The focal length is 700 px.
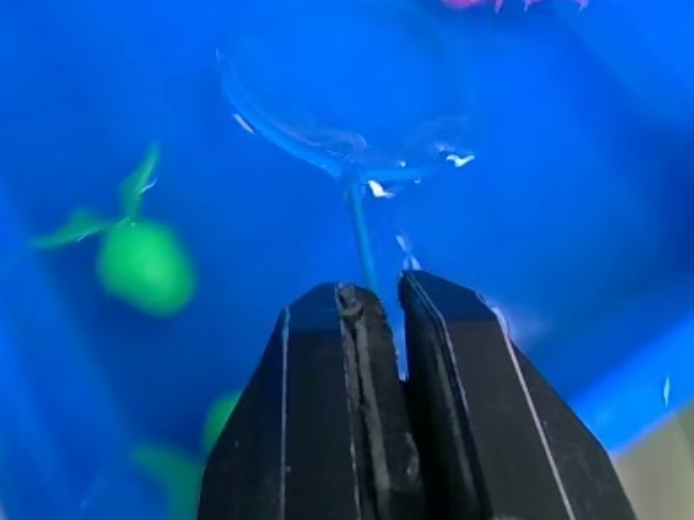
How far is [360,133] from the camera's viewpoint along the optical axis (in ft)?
0.571

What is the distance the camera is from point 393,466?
63 millimetres

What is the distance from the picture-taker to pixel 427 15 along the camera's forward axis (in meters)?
0.188

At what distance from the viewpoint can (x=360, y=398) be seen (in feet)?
0.224

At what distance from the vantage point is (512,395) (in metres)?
0.066

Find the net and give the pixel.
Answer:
(346, 99)

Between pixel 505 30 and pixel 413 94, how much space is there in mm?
35

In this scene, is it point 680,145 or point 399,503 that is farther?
point 680,145

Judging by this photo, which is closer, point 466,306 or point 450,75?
point 466,306

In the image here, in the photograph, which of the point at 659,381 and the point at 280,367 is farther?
the point at 659,381

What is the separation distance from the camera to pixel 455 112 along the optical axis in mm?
181

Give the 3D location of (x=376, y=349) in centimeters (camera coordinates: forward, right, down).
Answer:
(7.5, 0.3, 1.0)

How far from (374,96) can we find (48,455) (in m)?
0.118

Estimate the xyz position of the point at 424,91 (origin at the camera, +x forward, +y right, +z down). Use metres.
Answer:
(0.181, 0.020, -0.045)

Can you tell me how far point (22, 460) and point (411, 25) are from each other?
0.144 metres

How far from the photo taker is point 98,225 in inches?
5.92

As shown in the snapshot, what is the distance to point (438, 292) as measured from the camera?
8.1 centimetres
